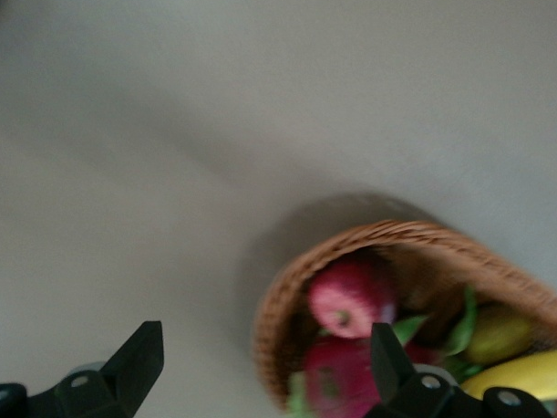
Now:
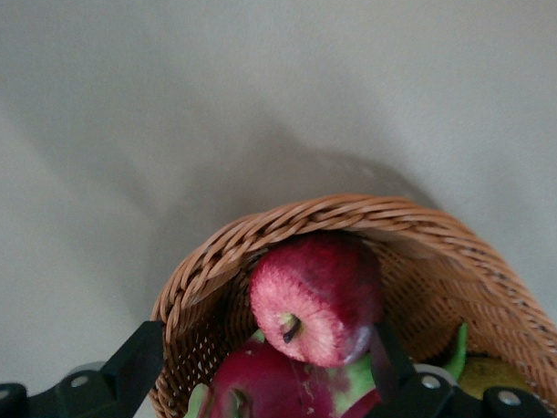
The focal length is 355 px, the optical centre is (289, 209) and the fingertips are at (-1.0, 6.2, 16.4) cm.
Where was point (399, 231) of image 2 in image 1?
[393, 240]
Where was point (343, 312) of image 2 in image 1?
[370, 300]
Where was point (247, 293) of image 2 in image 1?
[309, 305]
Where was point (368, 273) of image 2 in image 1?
[382, 270]
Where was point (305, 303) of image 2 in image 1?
[346, 301]
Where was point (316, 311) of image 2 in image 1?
[354, 304]
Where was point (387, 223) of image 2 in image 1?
[383, 238]
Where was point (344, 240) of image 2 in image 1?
[361, 255]
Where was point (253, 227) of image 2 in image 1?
[302, 264]
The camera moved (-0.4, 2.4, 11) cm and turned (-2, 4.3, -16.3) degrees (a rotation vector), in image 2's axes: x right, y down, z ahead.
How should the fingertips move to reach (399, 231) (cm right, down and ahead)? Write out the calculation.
In image 1: (393, 240)
Lens distortion: small
Corrected for the turn = (393, 240) rotated by (2, -4.3, 16.3) degrees = (354, 251)
Shift in x = 354 - 399 = -45 px
Pixels from centre = 354 - 289 = 65 px
Depth = (focal length · move right - pixels from centre · move ahead) / shift = (355 · (-0.4) - 65 · 11) / (-45) = (-142 - 715) / (-45) = -857 / (-45) = 19.0 cm
Right of the camera = (x - centre x) · depth / focal length = (399 - 289) · 19.0 / 355 = 5.9 cm
Down from the camera = (y - centre y) · depth / focal length = (231 - 209) · 19.0 / 355 = 1.2 cm
From the fingertips = (right, down, depth) - fingertips = (5.9, 1.2, 19.0) - (-1.0, 6.2, 16.4) = (6.9, -5.0, 2.6) cm
Between the fingers? no
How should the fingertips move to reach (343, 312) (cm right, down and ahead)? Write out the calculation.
In image 1: (370, 300)
Lens distortion: small
Corrected for the turn = (370, 300) rotated by (2, -4.3, 16.3) degrees = (316, 301)
Shift in x = 316 - 343 = -27 px
Pixels from centre = 316 - 289 = 27 px
Depth = (focal length · move right - pixels from centre · move ahead) / shift = (355 · (-0.4) - 27 · 11) / (-27) = (-142 - 297) / (-27) = -439 / (-27) = 16.3 cm
Right of the camera = (x - centre x) · depth / focal length = (343 - 289) · 16.3 / 355 = 2.5 cm
Down from the camera = (y - centre y) · depth / focal length = (312 - 209) · 16.3 / 355 = 4.7 cm
From the fingertips = (right, down, depth) - fingertips = (2.5, 4.7, 16.3) - (-1.0, 6.2, 16.4) = (3.5, -1.5, -0.1) cm
Between the fingers? maybe
